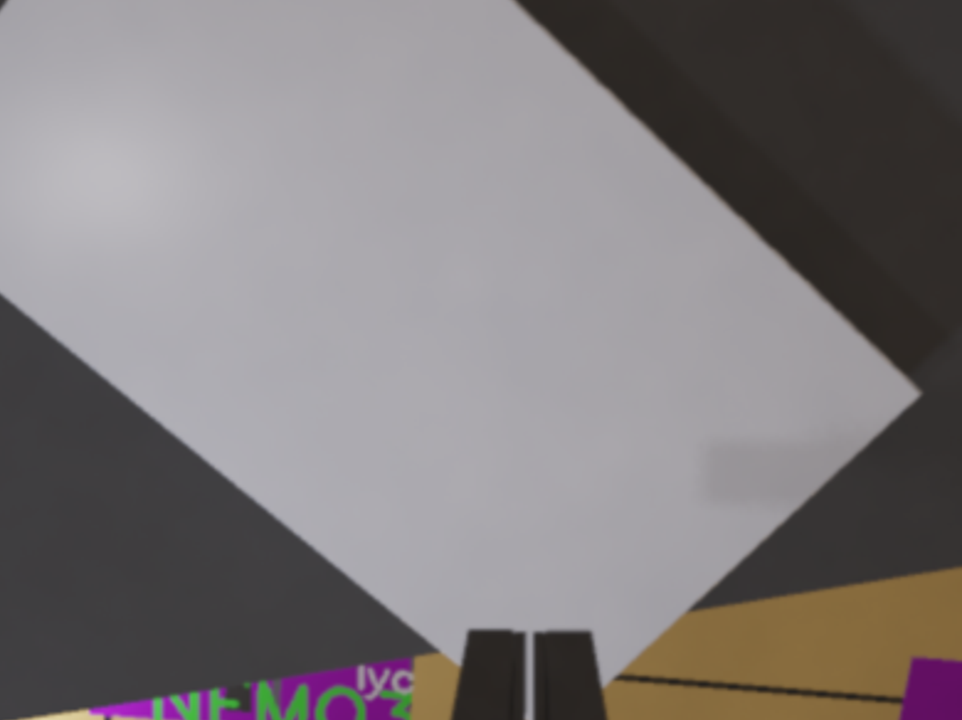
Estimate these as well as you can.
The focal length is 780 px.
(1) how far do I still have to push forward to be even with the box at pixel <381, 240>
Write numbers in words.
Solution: seventy-two millimetres
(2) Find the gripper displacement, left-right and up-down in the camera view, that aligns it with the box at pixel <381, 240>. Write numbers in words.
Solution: thirty-five millimetres to the left; fifty-six millimetres up
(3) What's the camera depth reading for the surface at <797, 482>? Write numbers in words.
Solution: one hundred ninety-one millimetres
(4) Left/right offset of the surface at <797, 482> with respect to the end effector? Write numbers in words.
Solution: sixty-six millimetres to the right
